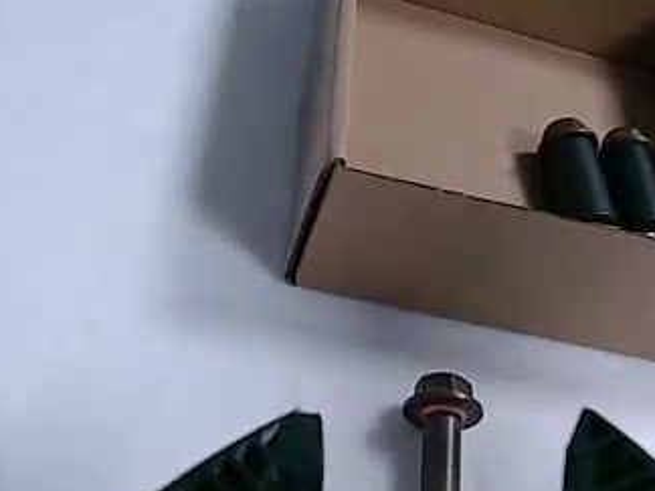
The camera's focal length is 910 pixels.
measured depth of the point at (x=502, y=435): 10 inches
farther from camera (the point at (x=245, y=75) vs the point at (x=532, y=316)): the point at (x=245, y=75)
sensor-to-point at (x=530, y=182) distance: 12 inches
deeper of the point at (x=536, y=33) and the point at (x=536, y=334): the point at (x=536, y=33)
